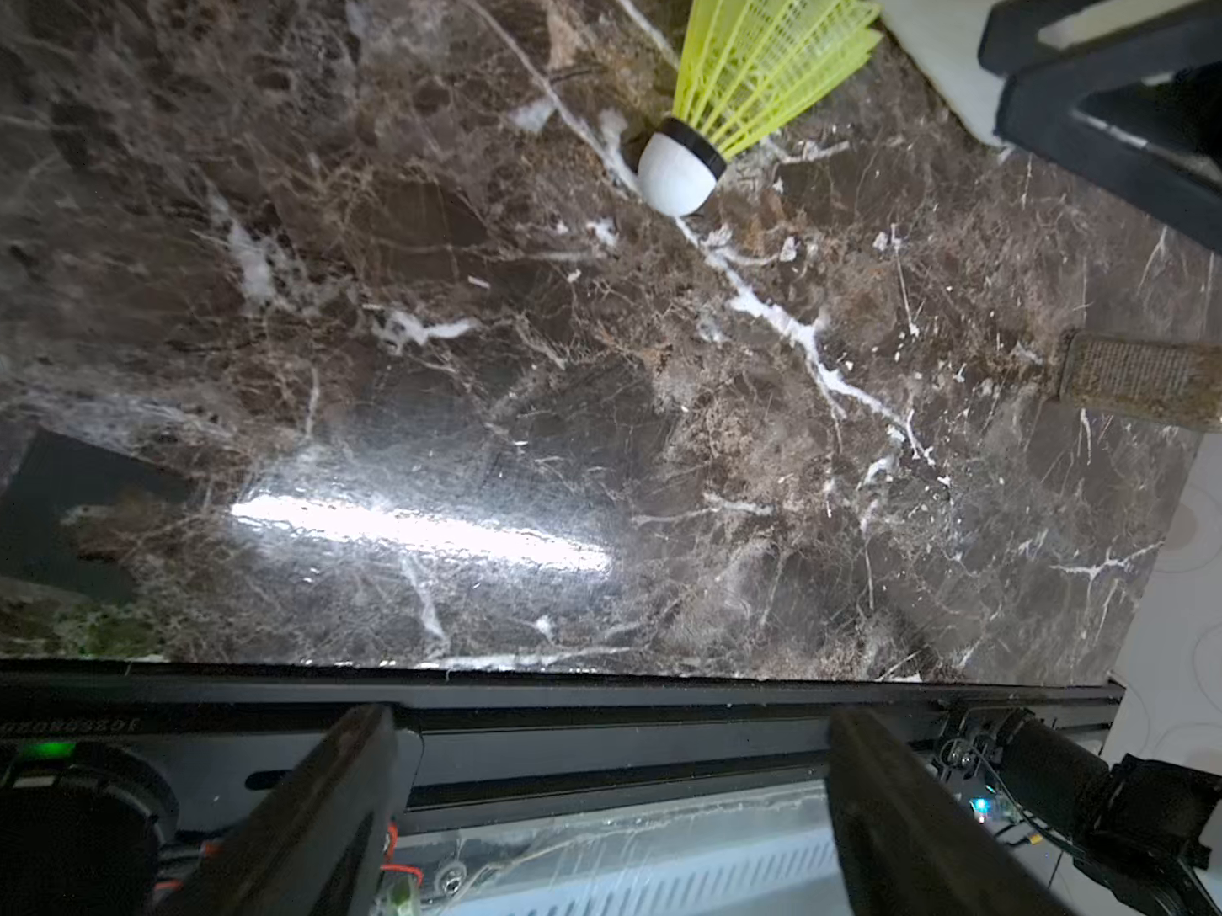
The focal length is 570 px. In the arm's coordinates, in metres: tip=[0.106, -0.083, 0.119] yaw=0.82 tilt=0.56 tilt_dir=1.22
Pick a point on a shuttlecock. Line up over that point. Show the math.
Shuttlecock: at (781, 37)
Going straight down, the gripper lands at: (437, 492)
Offset right in the image ≈ 0.109 m
Offset up in the image ≈ 0.133 m
Image right, in the arm's axes = (cos(yaw), sin(yaw)) = (cos(0.82), sin(0.82)) = (0.682, 0.731)
Image up, in the arm's axes = (-sin(yaw), cos(yaw)) = (-0.731, 0.682)
Move = offset right · image right + offset up · image up = 0.109 · (0.682, 0.731) + 0.133 · (-0.731, 0.682) = (-0.023, 0.170) m
New position = tip + move = (0.106, -0.083) + (-0.023, 0.170) = (0.083, 0.087) m
Distance to move = √((-0.023)² + 0.170²) = 0.172 m
Lined up before moving (within 0.02 m)? 0.172 ≥ 0.02, so no
